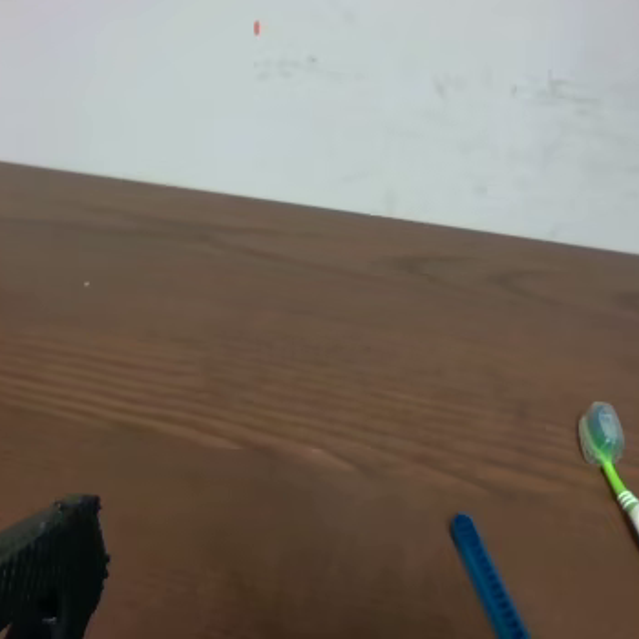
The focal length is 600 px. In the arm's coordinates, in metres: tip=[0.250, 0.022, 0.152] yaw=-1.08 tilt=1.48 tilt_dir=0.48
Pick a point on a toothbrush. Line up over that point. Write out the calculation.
Toothbrush: at (599, 428)
Going straight down, the gripper lands: below the picture
Error right in the picture ≈ 0.151 m
Error up in the picture ≈ 0.193 m
Picture right, in the arm's axes = (cos(yaw), sin(yaw)) = (cos(-1.08), sin(-1.08)) = (0.471, -0.882)
Picture up, in the arm's axes = (-sin(yaw), cos(yaw)) = (0.882, 0.471)
Move = error right · picture right + error up · picture up = 0.151 · (0.471, -0.882) + 0.193 · (0.882, 0.471) = (0.241, -0.042) m
Goal = tip + move = (0.250, 0.022) + (0.241, -0.042) = (0.491, -0.020) m
Distance to move = √(0.241² + (-0.042)²) = 0.245 m
Lined up to begin with (within 0.02 m)? 0.245 ≥ 0.02, so no
